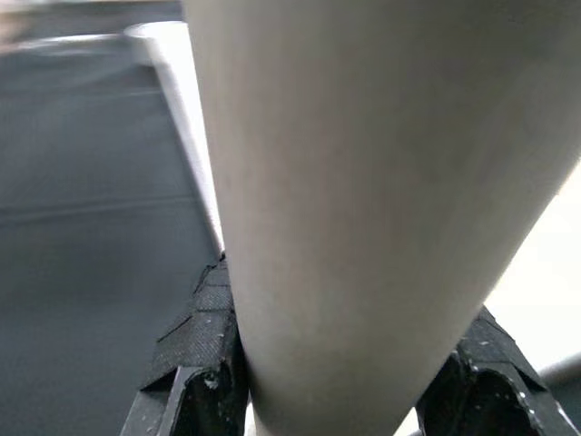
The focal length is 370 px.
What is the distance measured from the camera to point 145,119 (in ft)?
1.138

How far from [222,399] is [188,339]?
11mm

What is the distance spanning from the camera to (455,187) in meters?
0.045

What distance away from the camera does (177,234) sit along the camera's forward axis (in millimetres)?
244

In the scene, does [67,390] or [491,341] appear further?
[67,390]

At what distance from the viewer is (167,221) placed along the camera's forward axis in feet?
0.833

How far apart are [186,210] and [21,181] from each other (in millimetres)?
137

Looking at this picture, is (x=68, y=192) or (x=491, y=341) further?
(x=68, y=192)

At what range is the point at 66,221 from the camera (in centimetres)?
25.7

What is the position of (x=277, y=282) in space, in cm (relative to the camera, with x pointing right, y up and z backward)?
(-0.2, -0.9, -5.3)

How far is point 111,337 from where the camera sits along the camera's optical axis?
0.652 feet

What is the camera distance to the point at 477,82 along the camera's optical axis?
3.9cm

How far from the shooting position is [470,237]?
0.049 metres

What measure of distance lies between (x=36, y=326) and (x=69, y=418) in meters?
0.058

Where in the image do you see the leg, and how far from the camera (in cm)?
[364, 182], 4.5 cm

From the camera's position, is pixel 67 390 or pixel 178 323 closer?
pixel 178 323

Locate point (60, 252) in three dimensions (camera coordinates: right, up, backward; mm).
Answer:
(-149, -23, -238)

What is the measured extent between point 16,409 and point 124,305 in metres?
0.063
